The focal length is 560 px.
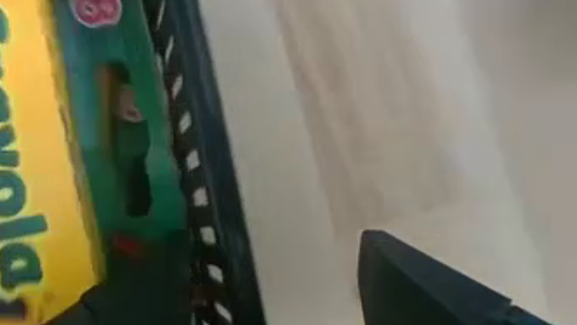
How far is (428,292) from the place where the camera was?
3.17 inches

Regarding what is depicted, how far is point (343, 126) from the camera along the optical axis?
147mm

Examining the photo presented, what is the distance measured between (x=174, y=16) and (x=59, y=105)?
0.084 feet

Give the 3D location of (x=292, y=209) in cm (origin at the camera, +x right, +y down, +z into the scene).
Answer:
(0.1, 1.2, 14.4)

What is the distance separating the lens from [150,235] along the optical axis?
0.103m

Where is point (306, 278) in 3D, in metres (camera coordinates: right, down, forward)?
(0.004, 0.029, 0.143)

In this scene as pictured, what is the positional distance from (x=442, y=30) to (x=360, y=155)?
0.040m

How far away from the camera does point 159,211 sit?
10.4cm

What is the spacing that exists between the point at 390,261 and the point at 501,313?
0.80 inches

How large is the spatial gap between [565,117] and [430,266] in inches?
3.42

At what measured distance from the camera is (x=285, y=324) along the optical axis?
14.2 cm

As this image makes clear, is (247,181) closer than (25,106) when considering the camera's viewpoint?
No

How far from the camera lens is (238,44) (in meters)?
0.145

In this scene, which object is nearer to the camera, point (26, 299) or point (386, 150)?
point (26, 299)

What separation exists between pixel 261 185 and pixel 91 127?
0.053 meters

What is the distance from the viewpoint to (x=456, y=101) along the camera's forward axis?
0.500 feet

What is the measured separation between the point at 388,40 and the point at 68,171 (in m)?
0.092

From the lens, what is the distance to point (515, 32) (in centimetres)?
15.6

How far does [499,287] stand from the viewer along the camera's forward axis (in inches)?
5.93

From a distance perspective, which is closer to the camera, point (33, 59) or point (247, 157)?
point (33, 59)

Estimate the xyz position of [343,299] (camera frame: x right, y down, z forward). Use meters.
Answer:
(0.013, 0.035, 0.144)
